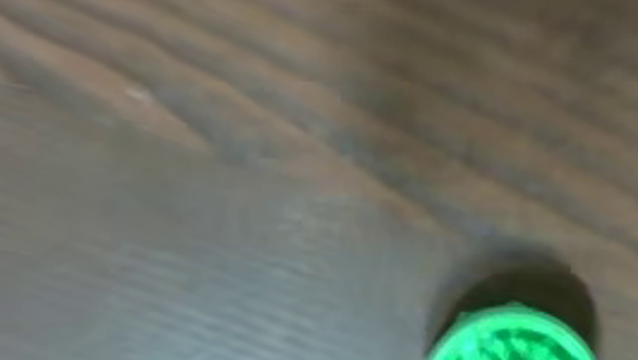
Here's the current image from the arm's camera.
Of the point at (94, 102) and the point at (464, 334), which one is farther from the camera? point at (94, 102)
Camera distance of the point at (358, 308)? In mm, please. A rough figure will do. 233
What's the distance to the point at (161, 85) from the camera position? In mm, please. A rough figure will do. 239
how far away is the point at (404, 75) from the camera in this shot
In mm, please. A rough figure will do. 232
depth of the point at (579, 202)
In mm, please. A rough figure will do. 226
Let me know the depth of the point at (46, 229). In mm, please. A rough figure will do. 243
